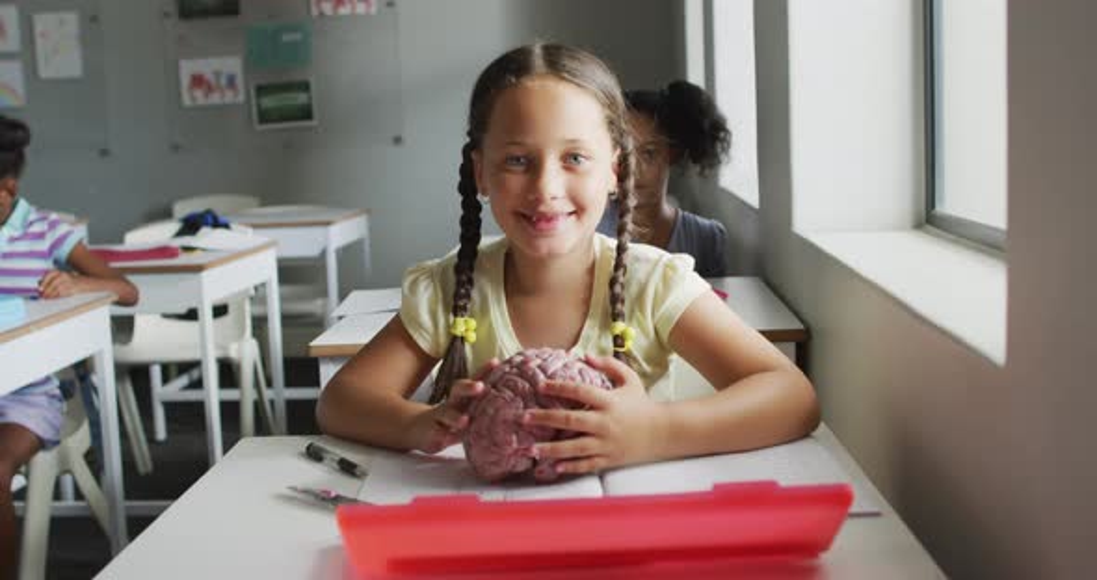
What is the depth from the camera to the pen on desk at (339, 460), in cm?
125.6
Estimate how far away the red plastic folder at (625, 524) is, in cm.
85.3
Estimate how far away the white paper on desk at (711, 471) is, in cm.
114.1
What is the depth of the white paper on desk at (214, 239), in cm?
372.7
